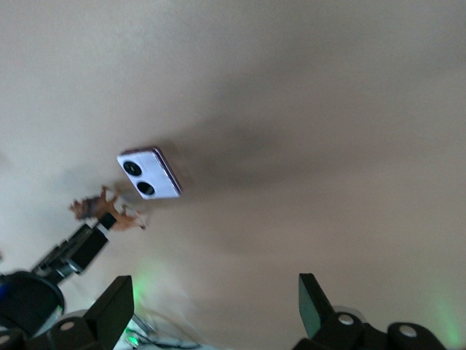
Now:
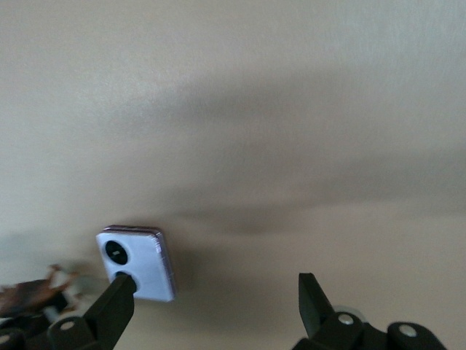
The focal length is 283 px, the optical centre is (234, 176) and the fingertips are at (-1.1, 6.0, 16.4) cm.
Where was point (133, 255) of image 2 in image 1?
[143, 168]
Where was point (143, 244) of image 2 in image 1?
[147, 160]
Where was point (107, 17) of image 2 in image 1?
out of view
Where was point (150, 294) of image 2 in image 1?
[163, 193]
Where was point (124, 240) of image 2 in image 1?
[134, 159]
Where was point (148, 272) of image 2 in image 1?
[157, 178]
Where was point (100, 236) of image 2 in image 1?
[118, 159]
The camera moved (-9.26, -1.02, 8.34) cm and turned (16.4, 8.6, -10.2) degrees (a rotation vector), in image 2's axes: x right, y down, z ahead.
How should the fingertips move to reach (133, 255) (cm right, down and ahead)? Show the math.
Same point in image 1: (143, 168)
Lens distortion: small
Corrected for the turn = (143, 168) rotated by (-16.4, -8.6, 10.2) degrees = (86, 231)
Disparity in x = 86 - 133 = -47 px
Pixels from centre = 86 - 234 = -148 px
Depth = (focal length * move right - pixels from centre * move ahead) / disparity = (283 * (-9.26) - (-148) * 8.34) / (-47) = (-2620.58 - (-1234.32)) / (-47) = -1386.26 / (-47) = 29.5 cm
Right of the camera ≈ -10.7 cm
Down from the camera ≈ 8.4 cm
Offset = (right, down, depth) - fingertips = (-10.7, 8.4, 29.5) - (-1.1, 6.0, 16.4) = (-9.6, 2.4, 13.1) cm
If I closed now, would that point be between the fingertips? no
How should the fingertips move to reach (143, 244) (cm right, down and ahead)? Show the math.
Same point in image 1: (147, 160)
Lens distortion: small
Corrected for the turn = (147, 160) rotated by (-16.4, -8.6, 10.2) degrees = (93, 223)
Disparity in x = 93 - 143 = -50 px
Pixels from centre = 93 - 234 = -141 px
Depth = (focal length * move right - pixels from centre * move ahead) / disparity = (283 * (-9.26) - (-141) * 8.34) / (-50) = (-2620.58 - (-1175.94)) / (-50) = -1444.64 / (-50) = 28.9 cm
Right of the camera ≈ -9.4 cm
Down from the camera ≈ 7.0 cm
Offset = (right, down, depth) - fingertips = (-9.4, 7.0, 28.9) - (-1.1, 6.0, 16.4) = (-8.3, 1.0, 12.5) cm
If I closed now, would that point be between the fingertips? no
